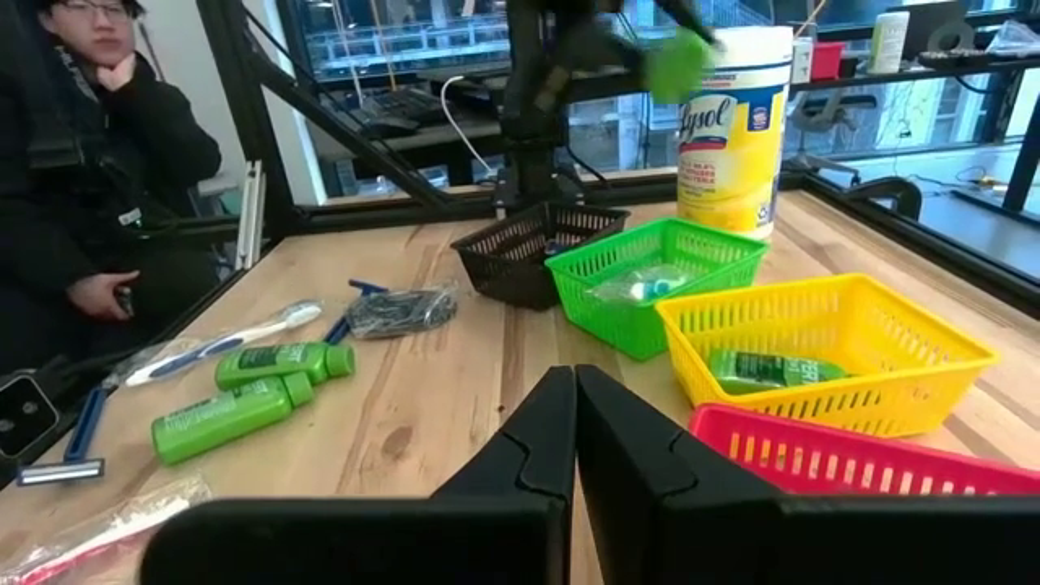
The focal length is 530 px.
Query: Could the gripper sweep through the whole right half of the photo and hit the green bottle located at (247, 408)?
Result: No
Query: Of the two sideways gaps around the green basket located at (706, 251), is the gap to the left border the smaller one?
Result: No
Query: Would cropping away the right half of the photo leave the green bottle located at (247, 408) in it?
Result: Yes
